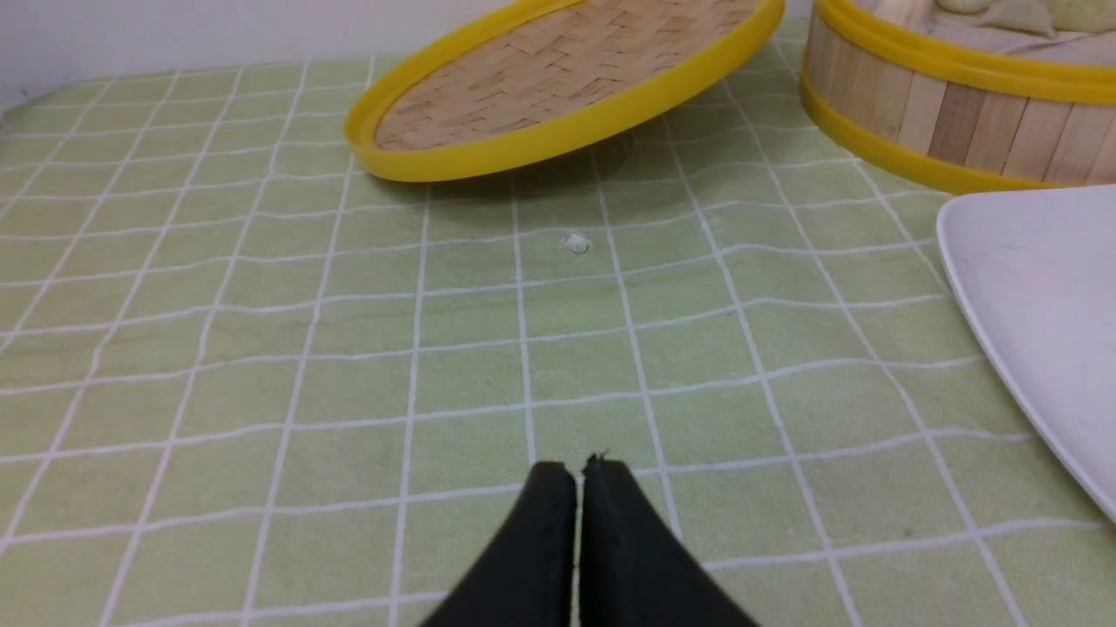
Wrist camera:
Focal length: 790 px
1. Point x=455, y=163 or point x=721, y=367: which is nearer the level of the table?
point x=721, y=367
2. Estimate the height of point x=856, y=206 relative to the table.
0 centimeters
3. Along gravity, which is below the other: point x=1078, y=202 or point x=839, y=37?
point x=1078, y=202
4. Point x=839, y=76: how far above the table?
4 centimeters
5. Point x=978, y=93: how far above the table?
5 centimeters
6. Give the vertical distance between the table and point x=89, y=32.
3 centimeters
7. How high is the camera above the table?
23 centimeters
